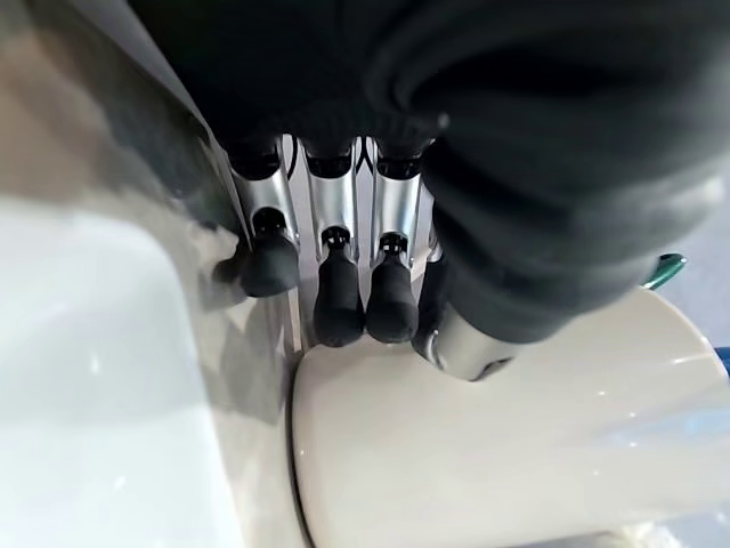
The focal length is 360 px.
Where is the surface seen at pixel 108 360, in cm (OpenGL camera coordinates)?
(-3.5, -0.9, -4.7)

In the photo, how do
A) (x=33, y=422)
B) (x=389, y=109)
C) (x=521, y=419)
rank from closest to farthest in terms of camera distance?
(x=33, y=422), (x=389, y=109), (x=521, y=419)

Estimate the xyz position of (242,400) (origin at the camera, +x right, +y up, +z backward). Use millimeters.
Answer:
(-37, -30, -101)

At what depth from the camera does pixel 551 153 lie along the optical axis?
0.148 feet

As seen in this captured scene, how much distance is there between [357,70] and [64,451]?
0.206ft

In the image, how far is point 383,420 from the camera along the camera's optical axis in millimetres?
113

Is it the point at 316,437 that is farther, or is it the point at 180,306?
the point at 316,437

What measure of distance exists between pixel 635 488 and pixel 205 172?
15.2 cm

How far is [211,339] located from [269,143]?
0.164 ft

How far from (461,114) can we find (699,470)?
5.35 inches

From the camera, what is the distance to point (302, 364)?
13.5cm

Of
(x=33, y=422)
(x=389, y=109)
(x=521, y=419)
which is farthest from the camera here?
(x=521, y=419)

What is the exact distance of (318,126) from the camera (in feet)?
0.241

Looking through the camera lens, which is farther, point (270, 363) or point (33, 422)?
point (270, 363)

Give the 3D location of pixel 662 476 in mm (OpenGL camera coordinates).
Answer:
(90, -57, -111)

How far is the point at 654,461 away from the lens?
110 mm

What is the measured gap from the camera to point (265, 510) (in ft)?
0.339

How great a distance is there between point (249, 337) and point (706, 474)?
0.492 ft

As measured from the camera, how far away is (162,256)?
0.061 meters

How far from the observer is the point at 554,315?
6.4 cm

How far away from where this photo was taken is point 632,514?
0.371ft

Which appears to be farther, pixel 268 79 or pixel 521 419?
pixel 521 419

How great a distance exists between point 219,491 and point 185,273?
0.053m
